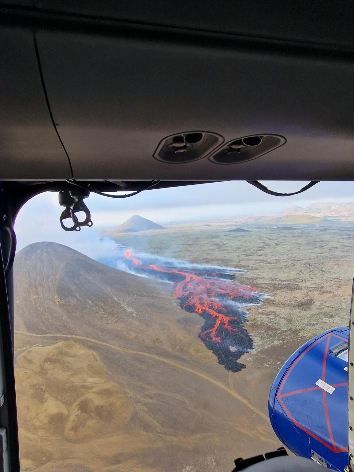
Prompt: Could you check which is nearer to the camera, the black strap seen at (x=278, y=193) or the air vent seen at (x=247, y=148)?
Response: The air vent.

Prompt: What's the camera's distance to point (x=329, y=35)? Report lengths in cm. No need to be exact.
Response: About 42 centimeters.

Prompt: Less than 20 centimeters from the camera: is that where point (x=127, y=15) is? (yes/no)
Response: No

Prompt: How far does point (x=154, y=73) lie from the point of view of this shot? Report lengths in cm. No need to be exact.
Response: Roughly 42 centimeters.

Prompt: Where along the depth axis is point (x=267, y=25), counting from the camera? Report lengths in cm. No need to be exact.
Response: Around 41 centimeters.

